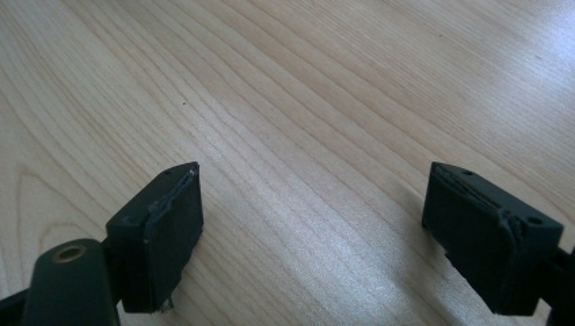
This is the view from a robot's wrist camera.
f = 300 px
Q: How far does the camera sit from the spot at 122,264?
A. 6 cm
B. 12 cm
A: A. 6 cm
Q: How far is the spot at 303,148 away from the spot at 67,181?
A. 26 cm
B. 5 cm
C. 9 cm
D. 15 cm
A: C. 9 cm
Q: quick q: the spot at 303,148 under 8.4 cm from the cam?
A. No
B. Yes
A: A. No
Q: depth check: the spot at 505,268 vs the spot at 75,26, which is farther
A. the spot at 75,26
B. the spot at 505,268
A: A. the spot at 75,26
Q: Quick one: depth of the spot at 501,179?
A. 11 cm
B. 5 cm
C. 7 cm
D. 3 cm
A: A. 11 cm
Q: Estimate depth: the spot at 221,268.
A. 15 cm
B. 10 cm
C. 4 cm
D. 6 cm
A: B. 10 cm
